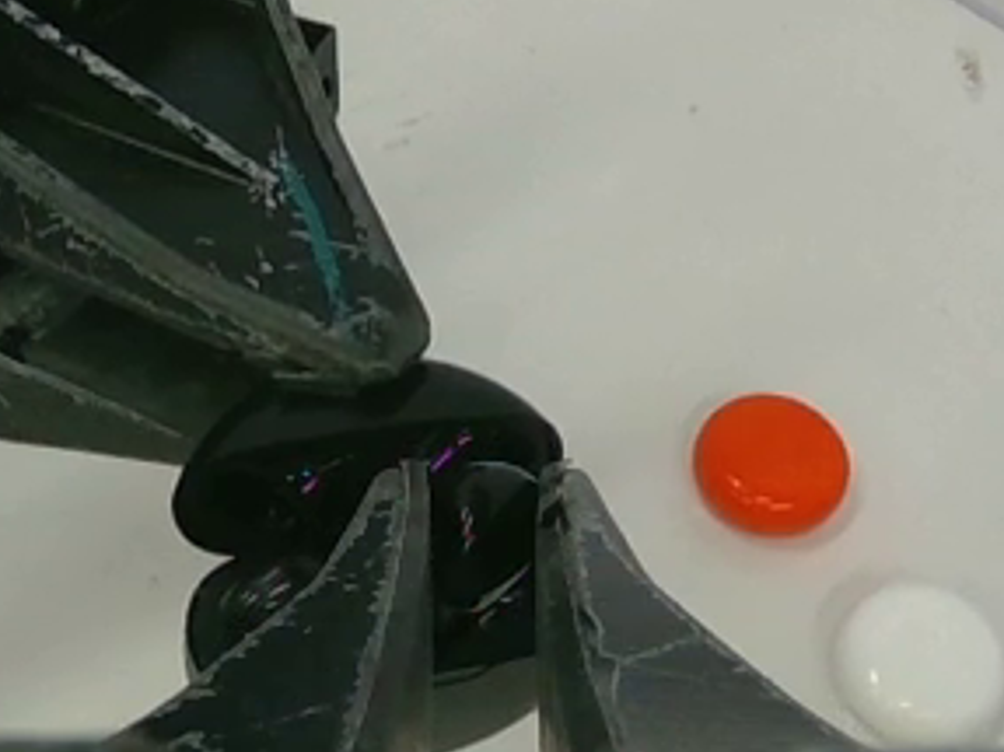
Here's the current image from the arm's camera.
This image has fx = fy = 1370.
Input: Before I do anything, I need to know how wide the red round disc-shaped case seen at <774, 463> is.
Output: Around 4.8 cm, I'd say.
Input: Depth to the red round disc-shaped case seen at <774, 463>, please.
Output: Its depth is about 42.5 cm.
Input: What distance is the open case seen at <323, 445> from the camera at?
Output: Roughly 16.1 cm from the viewpoint.
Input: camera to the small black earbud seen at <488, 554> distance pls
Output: Depth: 16.4 cm.
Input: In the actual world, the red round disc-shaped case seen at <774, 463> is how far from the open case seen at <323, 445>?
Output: Straight line: 28.6 cm.
